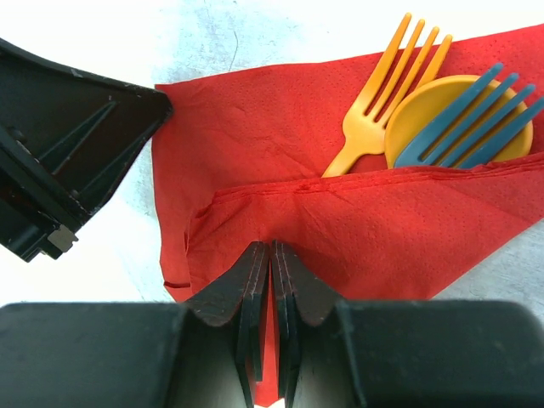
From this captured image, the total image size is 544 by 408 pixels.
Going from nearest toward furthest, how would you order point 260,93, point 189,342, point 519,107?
point 189,342, point 519,107, point 260,93

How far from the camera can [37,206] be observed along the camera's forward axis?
0.393 ft

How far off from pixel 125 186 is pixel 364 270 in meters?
0.163

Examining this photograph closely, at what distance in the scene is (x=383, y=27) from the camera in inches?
4.86

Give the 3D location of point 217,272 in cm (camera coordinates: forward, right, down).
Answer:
(16.7, -2.7, 3.5)

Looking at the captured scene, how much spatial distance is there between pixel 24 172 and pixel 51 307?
0.344 ft

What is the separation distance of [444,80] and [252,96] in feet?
0.262

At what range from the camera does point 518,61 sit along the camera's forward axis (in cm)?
10.1

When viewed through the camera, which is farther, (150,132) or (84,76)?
(150,132)

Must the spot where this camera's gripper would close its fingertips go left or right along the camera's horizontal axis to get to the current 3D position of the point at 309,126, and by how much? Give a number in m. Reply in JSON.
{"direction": "right", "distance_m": 0.019}

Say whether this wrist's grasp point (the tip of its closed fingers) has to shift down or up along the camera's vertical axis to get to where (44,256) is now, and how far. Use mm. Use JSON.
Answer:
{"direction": "down", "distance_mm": 29}

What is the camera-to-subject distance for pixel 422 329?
0.032 meters

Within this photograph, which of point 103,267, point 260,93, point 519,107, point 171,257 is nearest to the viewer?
point 519,107

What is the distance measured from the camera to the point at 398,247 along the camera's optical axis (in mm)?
119

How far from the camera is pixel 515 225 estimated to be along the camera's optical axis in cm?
10.3

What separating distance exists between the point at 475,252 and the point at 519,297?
27mm

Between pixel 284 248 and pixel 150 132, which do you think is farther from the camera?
pixel 150 132

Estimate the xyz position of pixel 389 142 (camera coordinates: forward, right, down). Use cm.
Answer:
(11.8, 4.2, -2.1)

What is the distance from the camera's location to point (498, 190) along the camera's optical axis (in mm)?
102

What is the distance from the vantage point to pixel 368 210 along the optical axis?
12.1cm

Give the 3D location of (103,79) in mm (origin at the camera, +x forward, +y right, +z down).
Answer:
(145, -73, -54)

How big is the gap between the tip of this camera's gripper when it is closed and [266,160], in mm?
38

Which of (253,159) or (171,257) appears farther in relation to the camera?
(171,257)

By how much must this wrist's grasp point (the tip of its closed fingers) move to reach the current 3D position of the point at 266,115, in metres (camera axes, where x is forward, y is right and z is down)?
(0.000, 0.001, -0.058)

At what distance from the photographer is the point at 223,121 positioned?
163 mm

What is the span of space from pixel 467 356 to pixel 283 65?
0.445ft

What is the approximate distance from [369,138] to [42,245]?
120 millimetres
